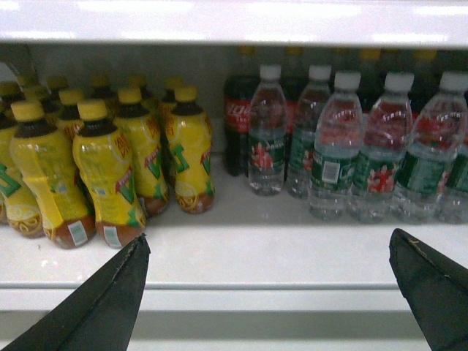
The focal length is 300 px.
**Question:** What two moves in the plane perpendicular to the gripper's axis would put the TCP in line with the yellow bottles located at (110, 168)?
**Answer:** 16.1 cm to the left and 9.4 cm down.

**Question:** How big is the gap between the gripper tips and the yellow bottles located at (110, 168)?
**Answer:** About 29.9 cm.

